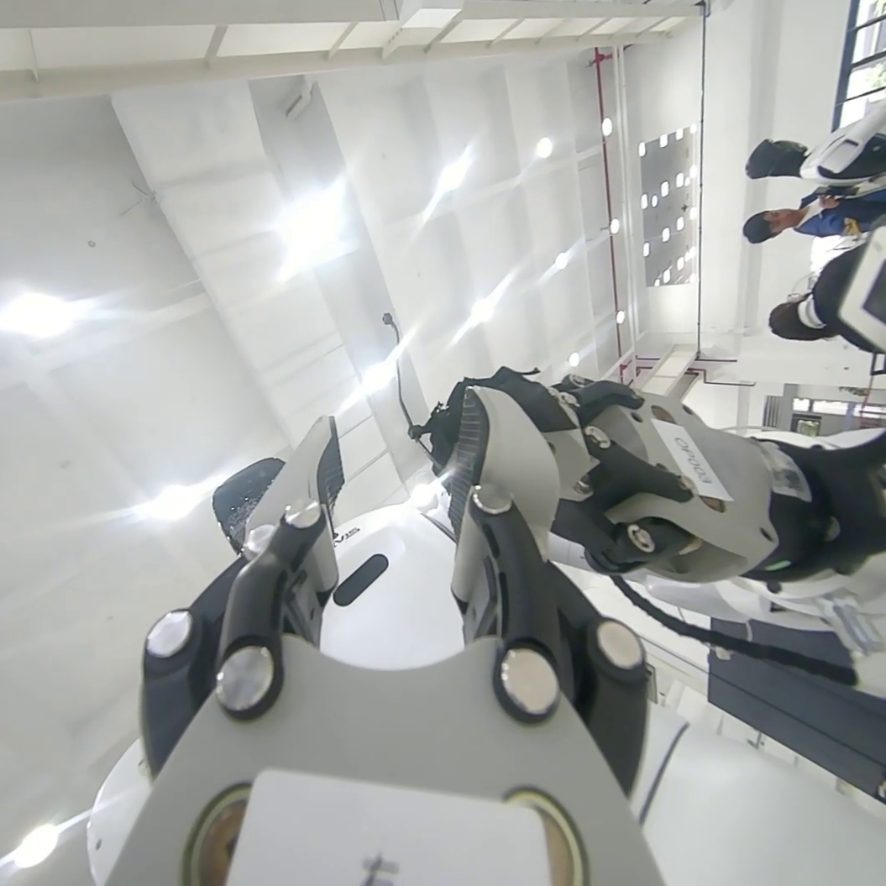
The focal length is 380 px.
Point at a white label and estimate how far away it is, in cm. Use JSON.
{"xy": [676, 437], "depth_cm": 15.3}
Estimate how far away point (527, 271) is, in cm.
620.2
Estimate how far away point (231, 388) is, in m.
4.82
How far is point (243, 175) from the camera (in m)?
4.43
